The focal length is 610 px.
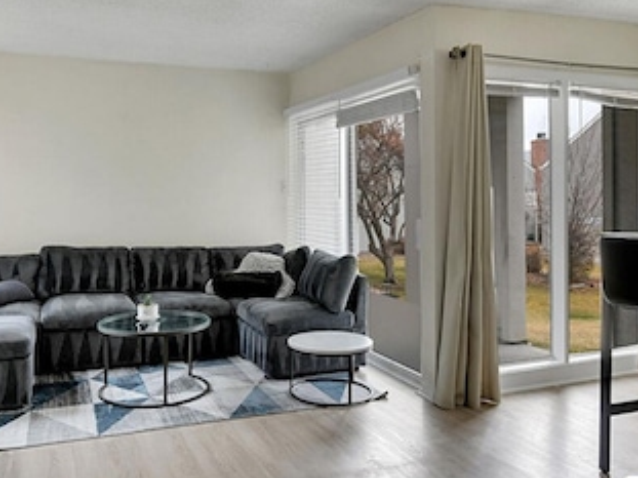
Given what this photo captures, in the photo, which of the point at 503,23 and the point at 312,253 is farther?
the point at 312,253

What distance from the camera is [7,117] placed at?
5184 mm

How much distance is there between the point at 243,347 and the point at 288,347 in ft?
2.75

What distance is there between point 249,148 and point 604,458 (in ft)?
13.8

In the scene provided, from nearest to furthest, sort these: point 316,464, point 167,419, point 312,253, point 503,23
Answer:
point 316,464, point 167,419, point 503,23, point 312,253

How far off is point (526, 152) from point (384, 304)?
157 cm

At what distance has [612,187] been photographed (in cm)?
491

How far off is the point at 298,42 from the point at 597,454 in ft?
11.9

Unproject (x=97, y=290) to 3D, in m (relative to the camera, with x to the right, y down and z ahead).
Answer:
(-1.97, 0.45, 5.21)

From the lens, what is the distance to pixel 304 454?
3180 mm

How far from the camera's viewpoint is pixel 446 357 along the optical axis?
4.00m

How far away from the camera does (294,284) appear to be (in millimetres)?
5376

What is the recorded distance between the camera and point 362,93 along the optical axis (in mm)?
4922

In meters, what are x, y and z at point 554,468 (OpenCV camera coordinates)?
(1.14, 1.13, 3.10)

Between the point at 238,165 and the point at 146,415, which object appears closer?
the point at 146,415

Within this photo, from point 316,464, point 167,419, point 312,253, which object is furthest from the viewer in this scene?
point 312,253

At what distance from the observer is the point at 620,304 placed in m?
2.96

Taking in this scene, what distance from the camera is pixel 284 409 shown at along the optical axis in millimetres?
3857

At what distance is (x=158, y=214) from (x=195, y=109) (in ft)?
3.59

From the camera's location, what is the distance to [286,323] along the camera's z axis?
177 inches

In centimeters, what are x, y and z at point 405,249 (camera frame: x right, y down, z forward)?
(64, 8, 475)

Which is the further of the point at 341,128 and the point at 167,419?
the point at 341,128

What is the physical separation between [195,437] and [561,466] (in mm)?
1892
